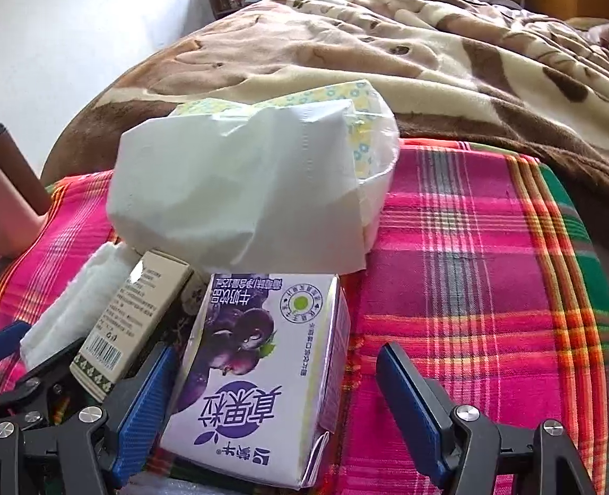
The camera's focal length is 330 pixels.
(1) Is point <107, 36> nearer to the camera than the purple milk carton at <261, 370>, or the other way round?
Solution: the purple milk carton at <261, 370>
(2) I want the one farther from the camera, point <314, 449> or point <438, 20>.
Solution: point <438, 20>
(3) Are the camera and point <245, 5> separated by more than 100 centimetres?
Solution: yes
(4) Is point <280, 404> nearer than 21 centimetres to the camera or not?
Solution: yes
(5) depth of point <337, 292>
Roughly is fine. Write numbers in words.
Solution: eleven centimetres
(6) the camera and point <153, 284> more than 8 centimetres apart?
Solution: yes
